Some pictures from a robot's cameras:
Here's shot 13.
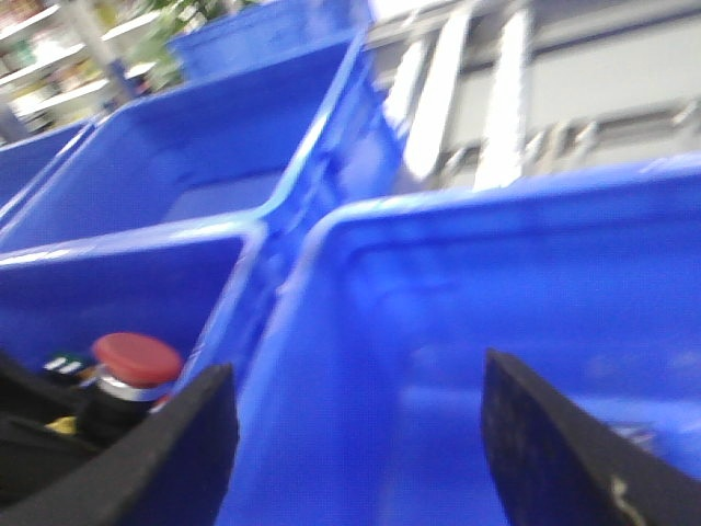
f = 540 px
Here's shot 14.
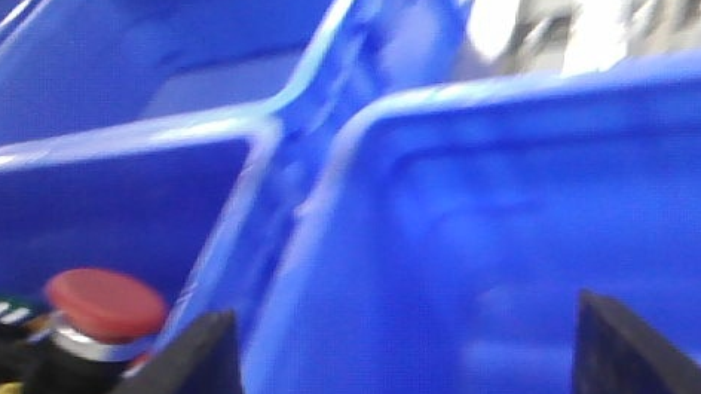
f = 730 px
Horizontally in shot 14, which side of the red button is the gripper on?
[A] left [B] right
[B] right
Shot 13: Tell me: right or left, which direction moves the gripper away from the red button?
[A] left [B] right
[B] right
